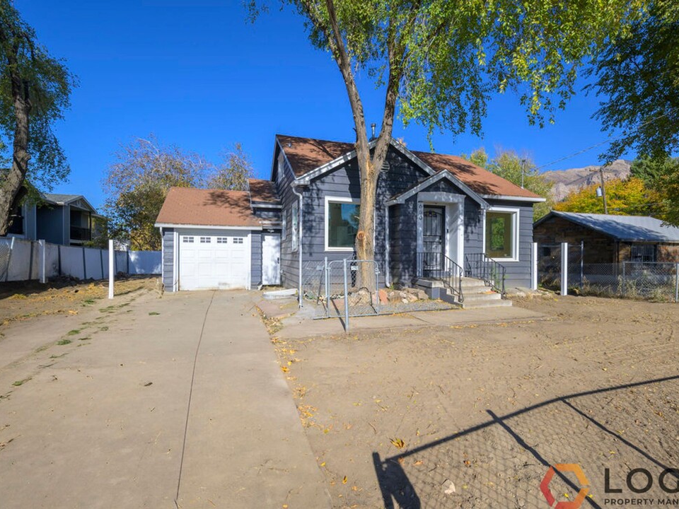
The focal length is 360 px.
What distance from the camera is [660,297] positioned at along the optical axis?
11737 mm

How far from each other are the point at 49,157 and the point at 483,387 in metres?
19.4

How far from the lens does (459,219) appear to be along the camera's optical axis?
37.6 ft

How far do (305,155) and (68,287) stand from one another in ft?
38.0

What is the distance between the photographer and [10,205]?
526 inches

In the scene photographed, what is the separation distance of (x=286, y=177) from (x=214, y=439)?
10.8 m

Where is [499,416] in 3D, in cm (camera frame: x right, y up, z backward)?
(159, -160, -351)

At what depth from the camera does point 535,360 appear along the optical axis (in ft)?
17.1

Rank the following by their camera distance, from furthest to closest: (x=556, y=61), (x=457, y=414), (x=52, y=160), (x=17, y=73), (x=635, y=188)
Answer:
(x=635, y=188) → (x=52, y=160) → (x=17, y=73) → (x=556, y=61) → (x=457, y=414)

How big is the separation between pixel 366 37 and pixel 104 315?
10.3 metres

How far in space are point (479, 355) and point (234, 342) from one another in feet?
13.6

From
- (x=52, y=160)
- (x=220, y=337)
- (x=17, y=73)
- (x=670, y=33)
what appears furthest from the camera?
(x=52, y=160)

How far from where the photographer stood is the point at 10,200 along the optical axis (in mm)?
13263

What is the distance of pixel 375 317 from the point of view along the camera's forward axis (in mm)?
8184

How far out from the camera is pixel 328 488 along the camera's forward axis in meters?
2.54

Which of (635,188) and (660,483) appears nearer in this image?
(660,483)

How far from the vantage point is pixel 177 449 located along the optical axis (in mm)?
2965

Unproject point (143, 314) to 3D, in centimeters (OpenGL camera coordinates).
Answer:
(-501, -152, -918)

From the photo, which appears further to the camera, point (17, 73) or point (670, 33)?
point (17, 73)

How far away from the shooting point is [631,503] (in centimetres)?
238

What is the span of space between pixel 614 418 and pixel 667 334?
16.0 ft

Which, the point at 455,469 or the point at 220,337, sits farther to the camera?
the point at 220,337

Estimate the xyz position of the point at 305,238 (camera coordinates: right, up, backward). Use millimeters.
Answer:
(-1026, 484, -10720)
